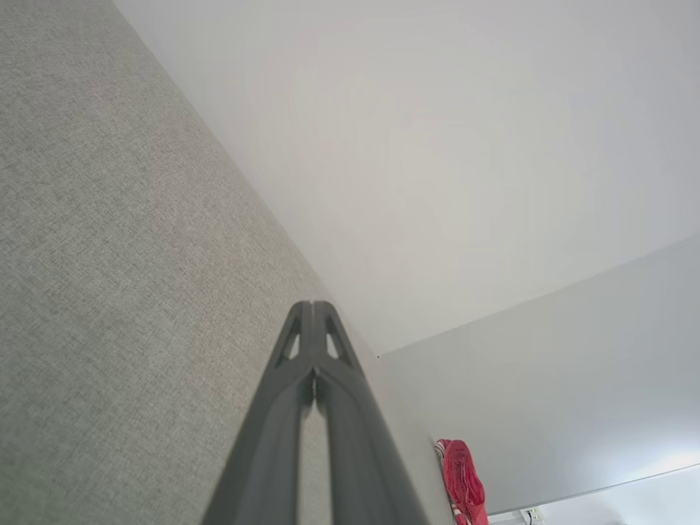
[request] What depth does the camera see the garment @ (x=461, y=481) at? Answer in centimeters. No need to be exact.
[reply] 55
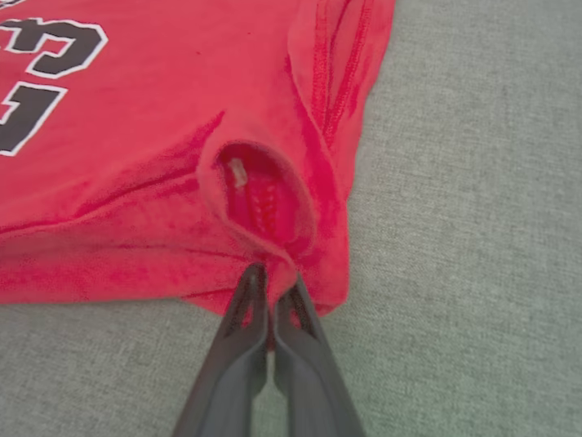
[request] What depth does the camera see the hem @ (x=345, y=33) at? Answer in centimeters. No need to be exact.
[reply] 19
